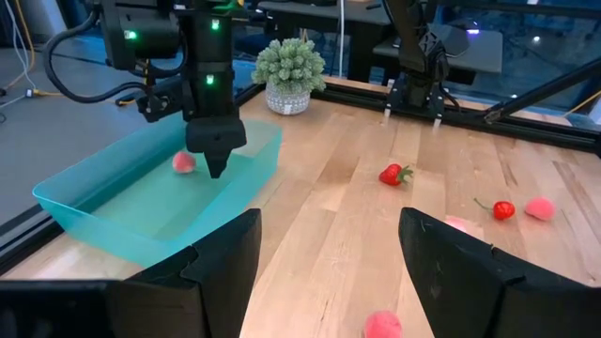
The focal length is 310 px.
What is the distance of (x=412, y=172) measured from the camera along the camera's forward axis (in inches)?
18.37

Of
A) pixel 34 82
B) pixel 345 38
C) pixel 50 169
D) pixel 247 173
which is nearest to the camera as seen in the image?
pixel 247 173

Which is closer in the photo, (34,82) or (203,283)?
(203,283)

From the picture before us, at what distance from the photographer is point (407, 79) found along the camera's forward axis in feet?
2.185

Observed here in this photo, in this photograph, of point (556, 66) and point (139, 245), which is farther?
point (556, 66)

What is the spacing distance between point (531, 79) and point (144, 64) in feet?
12.800

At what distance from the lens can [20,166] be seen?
205.8cm

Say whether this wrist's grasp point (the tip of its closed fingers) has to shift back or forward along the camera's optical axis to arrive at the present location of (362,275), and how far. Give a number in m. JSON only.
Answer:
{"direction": "forward", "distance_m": 0.221}

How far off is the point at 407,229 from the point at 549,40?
392.0cm

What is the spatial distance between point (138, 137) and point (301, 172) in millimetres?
243

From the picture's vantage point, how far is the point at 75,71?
3.536m

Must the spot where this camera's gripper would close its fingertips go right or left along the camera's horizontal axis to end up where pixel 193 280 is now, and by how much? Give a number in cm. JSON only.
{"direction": "left", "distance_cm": 3.2}

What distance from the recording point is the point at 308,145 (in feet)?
1.819

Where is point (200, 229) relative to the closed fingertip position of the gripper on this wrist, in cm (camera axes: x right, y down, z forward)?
(-11.5, 4.0, 20.1)

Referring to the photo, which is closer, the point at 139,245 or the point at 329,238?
the point at 139,245

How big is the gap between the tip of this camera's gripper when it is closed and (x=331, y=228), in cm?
28.3

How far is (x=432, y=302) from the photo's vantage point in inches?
3.24

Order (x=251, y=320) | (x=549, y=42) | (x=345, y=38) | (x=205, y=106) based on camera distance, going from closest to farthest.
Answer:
(x=251, y=320)
(x=205, y=106)
(x=345, y=38)
(x=549, y=42)

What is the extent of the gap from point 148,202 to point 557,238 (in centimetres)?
54.0

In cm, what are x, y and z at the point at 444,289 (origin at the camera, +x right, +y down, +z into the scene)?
(3.6, 3.0, 7.6)

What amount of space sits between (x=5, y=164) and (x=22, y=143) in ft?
0.989

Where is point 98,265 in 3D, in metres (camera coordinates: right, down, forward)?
(-0.219, 0.100, 0.322)

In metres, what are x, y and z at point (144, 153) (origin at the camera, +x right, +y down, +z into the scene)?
(-0.233, -0.027, 0.444)

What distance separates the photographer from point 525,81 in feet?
10.373

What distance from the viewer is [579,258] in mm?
367

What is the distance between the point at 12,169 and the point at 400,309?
2698mm

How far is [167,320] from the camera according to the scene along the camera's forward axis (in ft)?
0.168
